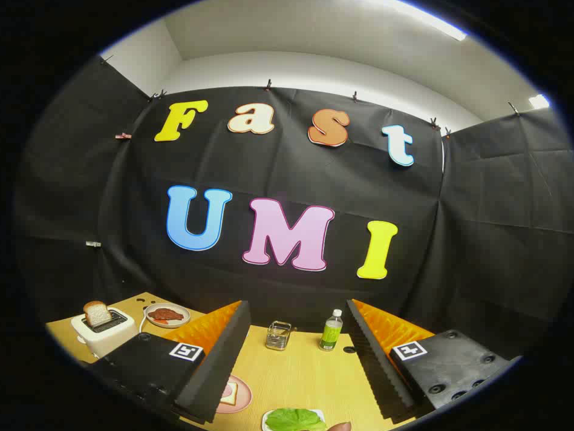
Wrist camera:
How far is the green bottle at (x=332, y=331) from where the picture was taken, in centimetres? Answer in a sentence.
It's about 54.2 cm away.
What's the camera depth reading for the point at (x=254, y=184), in centimetres? Tell me briefly.
82.0 cm, roughly.
Estimate the distance that separates the green bottle at (x=332, y=331) and the point at (x=227, y=103). Answer in centimetres. Tell me briefly.
Just about 126.5 cm.
Tell me the distance from the camera to the point at (x=136, y=247). Answer in centimetres. Tell me briefly.
82.7 cm or so.
Range to the point at (x=316, y=117), in centimetres? Tell me briefly.
Looks like 83.8 cm.
What distance separates the point at (x=435, y=214) from the camera, in centimetres? Answer in a sentence.
I'd estimate 79.2 cm.
distance from camera to the point at (x=346, y=158), in centimetres? Tell me briefly.
81.9 cm.
For this image, determine the depth of the point at (x=215, y=106). Answer in centimetres. Tell me briefly.
About 86.9 cm from the camera.
